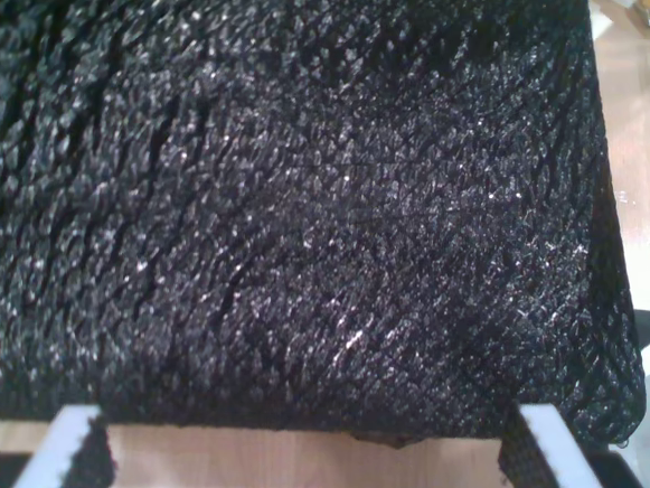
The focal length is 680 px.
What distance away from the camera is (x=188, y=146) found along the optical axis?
10.81 inches

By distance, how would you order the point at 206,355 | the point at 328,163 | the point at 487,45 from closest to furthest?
the point at 206,355
the point at 328,163
the point at 487,45

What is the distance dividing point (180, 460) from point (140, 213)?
0.133 metres

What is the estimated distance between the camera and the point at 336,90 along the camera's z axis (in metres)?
0.298

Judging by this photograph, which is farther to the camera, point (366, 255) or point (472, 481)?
point (472, 481)

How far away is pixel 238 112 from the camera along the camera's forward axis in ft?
0.934

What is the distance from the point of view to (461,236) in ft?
0.930

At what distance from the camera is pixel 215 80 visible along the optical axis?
0.289m

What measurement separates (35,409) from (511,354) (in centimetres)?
17.9

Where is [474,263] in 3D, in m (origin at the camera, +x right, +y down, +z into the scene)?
(0.062, 0.008, 0.280)

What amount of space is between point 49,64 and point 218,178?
8.5cm

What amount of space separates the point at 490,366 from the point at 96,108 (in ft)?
0.615

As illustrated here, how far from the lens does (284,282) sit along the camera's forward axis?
0.261m

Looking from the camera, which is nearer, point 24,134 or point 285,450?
point 24,134

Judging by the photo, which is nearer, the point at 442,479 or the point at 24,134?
the point at 24,134

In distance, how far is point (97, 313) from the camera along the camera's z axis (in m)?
0.247

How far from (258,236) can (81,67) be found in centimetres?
10.3

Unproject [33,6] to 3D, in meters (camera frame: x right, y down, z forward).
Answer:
(-0.123, -0.100, 0.290)

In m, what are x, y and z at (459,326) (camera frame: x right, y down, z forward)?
(0.053, 0.033, 0.270)

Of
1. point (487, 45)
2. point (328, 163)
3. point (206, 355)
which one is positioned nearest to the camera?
point (206, 355)

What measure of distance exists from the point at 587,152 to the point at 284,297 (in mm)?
163

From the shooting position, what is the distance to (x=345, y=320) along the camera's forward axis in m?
0.262

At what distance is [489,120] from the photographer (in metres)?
0.309
